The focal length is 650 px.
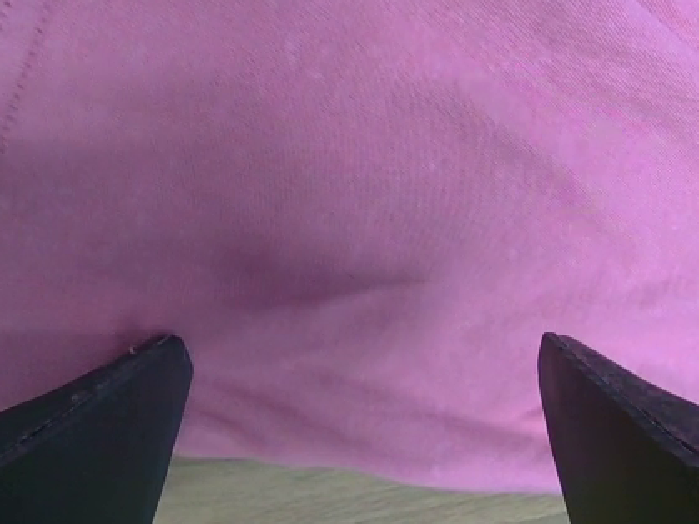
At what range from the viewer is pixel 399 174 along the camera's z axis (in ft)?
0.515

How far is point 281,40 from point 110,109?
0.037 meters

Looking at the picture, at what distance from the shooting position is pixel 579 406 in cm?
11.7

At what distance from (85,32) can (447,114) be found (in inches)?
3.12

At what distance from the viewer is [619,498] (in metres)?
0.097

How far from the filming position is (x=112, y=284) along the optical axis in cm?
14.5

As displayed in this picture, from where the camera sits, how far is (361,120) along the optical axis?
150 millimetres

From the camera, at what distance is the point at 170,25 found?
13.0 centimetres

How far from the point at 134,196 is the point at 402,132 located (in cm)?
6.2

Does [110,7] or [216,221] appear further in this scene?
[216,221]

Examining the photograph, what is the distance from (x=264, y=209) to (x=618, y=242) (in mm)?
104

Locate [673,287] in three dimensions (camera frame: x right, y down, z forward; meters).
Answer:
(0.101, 0.008, 0.198)

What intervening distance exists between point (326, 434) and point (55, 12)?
118 mm

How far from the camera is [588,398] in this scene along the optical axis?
112 mm

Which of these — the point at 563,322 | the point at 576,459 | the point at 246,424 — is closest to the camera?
the point at 576,459

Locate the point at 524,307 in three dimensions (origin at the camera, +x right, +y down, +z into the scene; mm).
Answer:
(50, 13, 184)

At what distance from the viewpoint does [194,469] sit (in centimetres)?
16.9

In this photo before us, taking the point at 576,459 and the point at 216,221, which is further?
the point at 216,221

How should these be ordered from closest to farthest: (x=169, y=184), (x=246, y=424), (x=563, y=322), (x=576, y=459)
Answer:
(x=576, y=459) < (x=169, y=184) < (x=246, y=424) < (x=563, y=322)

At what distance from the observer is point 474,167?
0.163 metres

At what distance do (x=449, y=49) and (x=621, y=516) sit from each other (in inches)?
4.14

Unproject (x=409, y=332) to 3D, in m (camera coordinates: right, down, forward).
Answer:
(0.016, 0.019, 0.174)

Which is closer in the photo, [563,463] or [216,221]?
[563,463]
